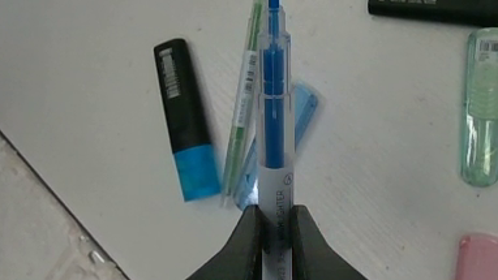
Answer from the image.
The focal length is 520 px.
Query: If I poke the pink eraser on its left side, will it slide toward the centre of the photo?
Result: no
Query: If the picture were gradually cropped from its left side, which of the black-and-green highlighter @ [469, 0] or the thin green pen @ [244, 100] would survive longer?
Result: the black-and-green highlighter
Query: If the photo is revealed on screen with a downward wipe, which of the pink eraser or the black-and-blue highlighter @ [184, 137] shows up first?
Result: the black-and-blue highlighter
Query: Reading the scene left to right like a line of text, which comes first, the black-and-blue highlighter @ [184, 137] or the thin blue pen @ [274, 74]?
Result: the black-and-blue highlighter
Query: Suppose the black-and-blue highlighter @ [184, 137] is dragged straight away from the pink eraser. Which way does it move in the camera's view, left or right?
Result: left
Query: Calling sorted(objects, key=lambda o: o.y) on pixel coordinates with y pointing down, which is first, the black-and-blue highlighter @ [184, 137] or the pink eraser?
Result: the black-and-blue highlighter
